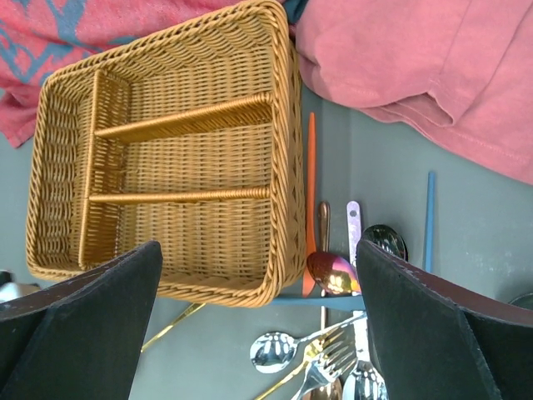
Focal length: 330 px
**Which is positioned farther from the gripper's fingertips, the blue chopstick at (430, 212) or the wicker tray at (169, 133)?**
The wicker tray

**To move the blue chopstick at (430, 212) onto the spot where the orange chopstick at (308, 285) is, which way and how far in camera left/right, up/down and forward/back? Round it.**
4 inches left, 3 inches down, 2 inches forward

